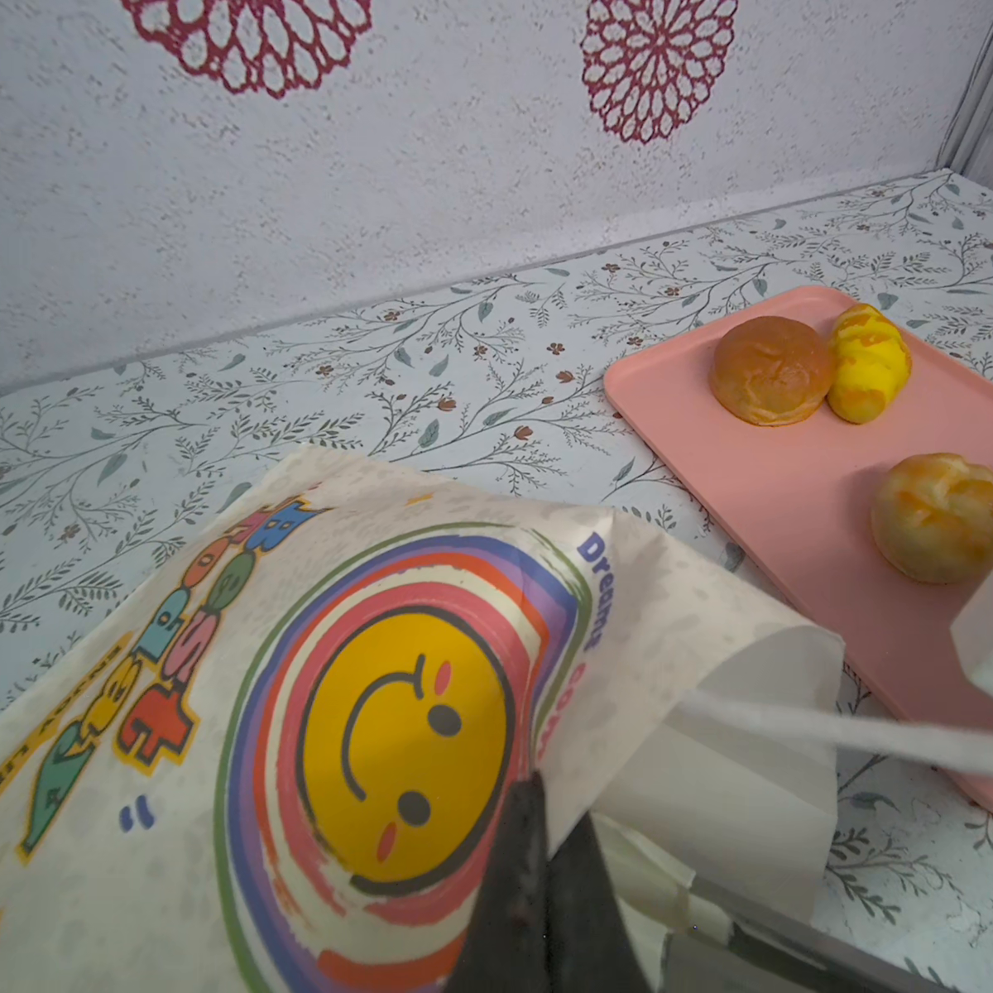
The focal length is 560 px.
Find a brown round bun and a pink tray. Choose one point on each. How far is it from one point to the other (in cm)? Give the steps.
Brown round bun: pixel (774, 357), depth ≈ 42.1 cm
Pink tray: pixel (785, 484), depth ≈ 40.3 cm
Offset across the image ≈ 9.1 cm
Depth offset = 42.1 - 40.3 = 1.8 cm
Total distance = sqrt(offset across the image^2 + depth offset^2) = sqrt(9.1^2 + 1.8^2) = 9.3 cm
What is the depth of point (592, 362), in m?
0.50
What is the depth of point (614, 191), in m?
0.64
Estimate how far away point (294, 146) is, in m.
0.50
